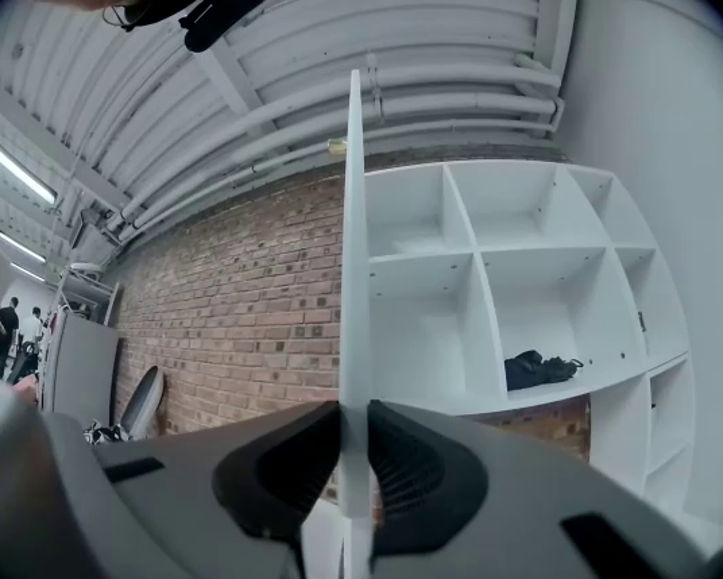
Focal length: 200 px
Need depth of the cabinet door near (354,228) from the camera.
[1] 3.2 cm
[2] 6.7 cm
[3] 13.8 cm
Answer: [3] 13.8 cm
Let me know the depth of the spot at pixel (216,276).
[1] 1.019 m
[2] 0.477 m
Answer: [1] 1.019 m
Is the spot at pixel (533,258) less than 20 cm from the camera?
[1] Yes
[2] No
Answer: [2] No
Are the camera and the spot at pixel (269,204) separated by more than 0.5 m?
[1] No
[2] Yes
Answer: [2] Yes
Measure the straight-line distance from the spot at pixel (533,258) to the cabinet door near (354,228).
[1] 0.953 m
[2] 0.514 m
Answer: [2] 0.514 m
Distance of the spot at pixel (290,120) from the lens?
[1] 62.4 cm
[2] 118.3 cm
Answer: [2] 118.3 cm
